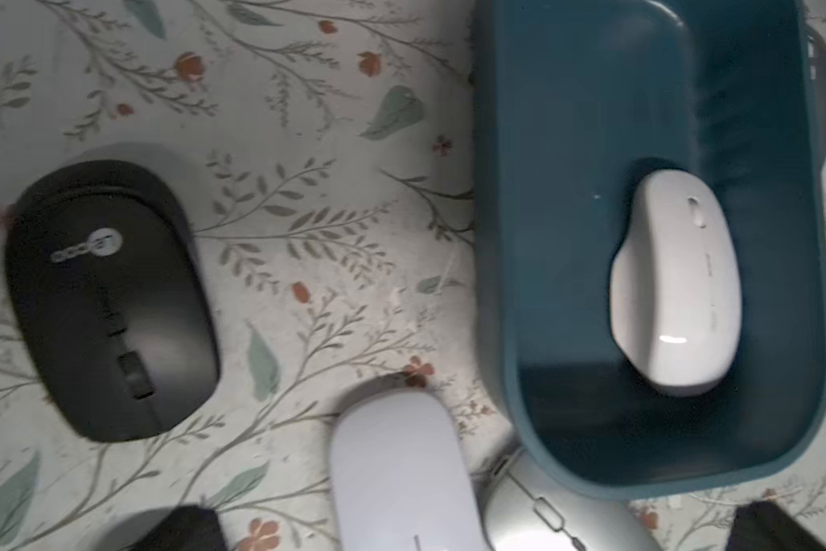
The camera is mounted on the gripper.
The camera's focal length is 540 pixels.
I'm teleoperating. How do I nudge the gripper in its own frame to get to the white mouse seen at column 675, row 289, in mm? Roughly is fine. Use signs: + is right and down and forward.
100, 55, 154
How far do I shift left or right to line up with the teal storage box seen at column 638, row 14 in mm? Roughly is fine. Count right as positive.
98
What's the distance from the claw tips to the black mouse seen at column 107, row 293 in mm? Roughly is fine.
157
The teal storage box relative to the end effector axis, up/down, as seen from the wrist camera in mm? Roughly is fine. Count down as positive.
-48
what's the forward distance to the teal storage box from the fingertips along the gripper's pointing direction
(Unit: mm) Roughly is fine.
262
